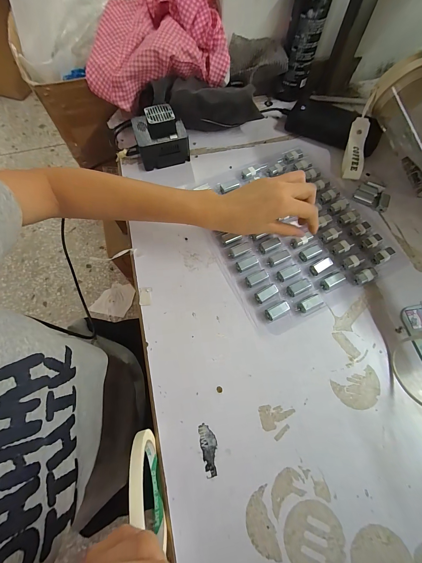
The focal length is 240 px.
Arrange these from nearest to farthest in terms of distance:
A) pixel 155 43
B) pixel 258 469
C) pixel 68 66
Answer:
1. pixel 258 469
2. pixel 155 43
3. pixel 68 66

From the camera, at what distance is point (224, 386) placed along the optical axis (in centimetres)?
27.0

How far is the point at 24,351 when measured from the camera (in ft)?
0.66

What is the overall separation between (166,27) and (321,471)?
63.1cm

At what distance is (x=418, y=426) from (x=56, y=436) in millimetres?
357

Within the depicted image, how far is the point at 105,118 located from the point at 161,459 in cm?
53.9

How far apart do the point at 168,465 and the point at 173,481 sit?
1.4 cm

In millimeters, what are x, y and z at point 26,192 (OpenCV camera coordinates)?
(-200, -97, 261)

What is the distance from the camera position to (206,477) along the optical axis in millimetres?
237

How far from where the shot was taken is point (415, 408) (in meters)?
0.26

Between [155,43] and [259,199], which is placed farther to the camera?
[155,43]

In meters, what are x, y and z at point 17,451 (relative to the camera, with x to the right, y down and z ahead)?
(-0.145, 0.127, 0.180)

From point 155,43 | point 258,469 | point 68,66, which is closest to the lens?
point 258,469

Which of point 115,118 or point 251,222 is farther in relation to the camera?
point 115,118

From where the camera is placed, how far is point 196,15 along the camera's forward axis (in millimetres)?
368

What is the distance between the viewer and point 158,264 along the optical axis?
1.085ft

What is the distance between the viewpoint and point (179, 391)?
268 millimetres

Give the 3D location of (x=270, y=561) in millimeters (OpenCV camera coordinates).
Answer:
(53, 247, 213)

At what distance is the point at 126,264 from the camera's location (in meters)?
0.74

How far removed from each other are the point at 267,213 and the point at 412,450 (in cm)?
29.0

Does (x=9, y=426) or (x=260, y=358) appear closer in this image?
(x=9, y=426)

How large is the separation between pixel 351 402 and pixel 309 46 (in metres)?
0.54

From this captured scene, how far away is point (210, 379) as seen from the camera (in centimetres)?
27.3
